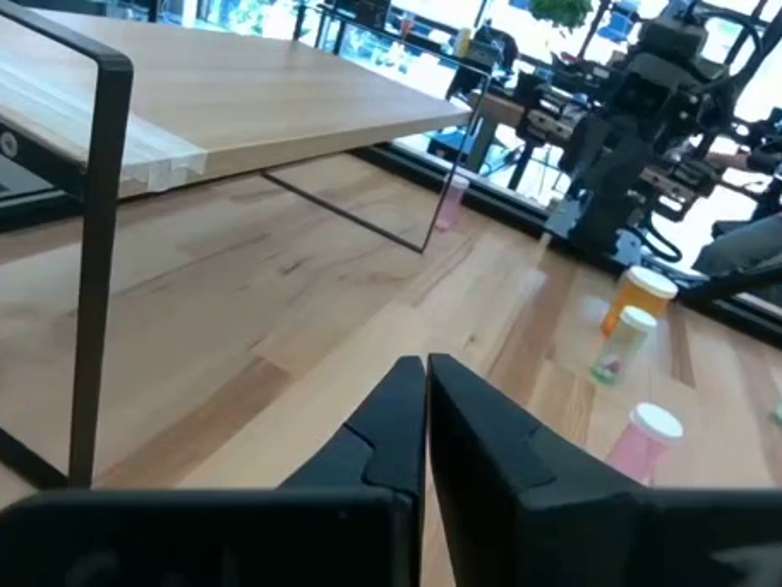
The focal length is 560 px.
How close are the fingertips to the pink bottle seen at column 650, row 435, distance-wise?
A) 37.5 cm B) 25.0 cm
B
